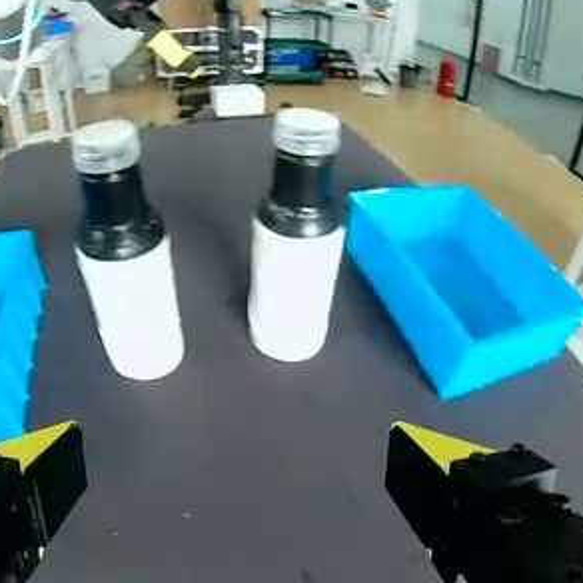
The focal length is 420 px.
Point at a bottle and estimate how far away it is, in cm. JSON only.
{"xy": [124, 244], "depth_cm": 24.8}
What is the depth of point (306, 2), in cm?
374.2
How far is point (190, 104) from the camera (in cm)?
281.3
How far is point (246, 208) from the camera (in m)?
0.535
